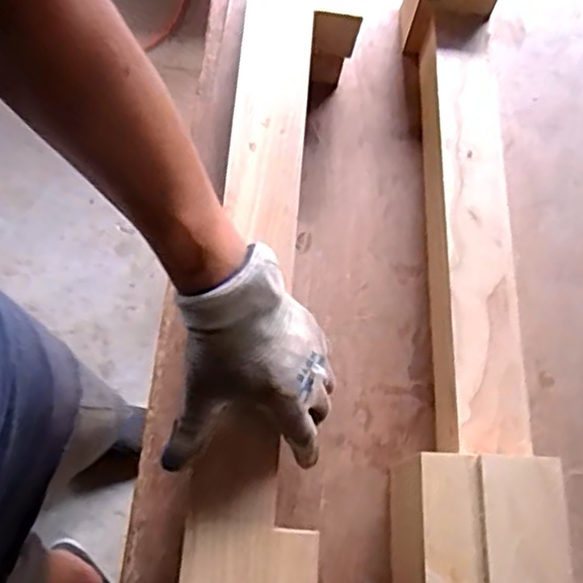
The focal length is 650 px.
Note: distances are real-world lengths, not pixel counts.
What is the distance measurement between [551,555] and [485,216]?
308 mm

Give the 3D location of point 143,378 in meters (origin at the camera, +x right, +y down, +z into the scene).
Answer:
(-0.310, 0.182, 1.362)

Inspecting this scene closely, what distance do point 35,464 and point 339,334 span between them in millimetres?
341

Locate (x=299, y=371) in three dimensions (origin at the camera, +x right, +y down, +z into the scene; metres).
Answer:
(0.006, 0.059, 0.478)

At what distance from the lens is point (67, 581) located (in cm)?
108.7

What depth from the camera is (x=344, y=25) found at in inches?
25.88

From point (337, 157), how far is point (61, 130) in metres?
0.38

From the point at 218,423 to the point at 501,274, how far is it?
29.6 cm

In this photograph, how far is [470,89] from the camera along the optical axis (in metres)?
0.68

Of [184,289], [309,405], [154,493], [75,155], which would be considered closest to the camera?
[75,155]

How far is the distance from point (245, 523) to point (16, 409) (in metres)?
0.23

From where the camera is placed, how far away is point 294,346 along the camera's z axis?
48.0cm

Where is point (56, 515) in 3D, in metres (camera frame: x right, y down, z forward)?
(-0.450, 0.429, 1.241)

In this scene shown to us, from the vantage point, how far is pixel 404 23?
2.495ft

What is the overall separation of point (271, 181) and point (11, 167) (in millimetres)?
1167

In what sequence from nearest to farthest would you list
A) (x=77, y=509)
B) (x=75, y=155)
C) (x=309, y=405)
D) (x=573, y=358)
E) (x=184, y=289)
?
(x=75, y=155) < (x=184, y=289) < (x=309, y=405) < (x=573, y=358) < (x=77, y=509)

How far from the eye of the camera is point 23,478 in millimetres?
640

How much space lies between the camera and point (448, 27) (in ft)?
2.34

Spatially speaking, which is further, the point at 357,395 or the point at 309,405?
the point at 357,395

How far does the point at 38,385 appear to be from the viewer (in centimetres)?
62.9

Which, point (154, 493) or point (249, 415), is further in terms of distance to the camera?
point (154, 493)

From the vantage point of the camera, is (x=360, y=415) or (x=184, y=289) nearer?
(x=184, y=289)

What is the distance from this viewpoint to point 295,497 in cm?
57.4
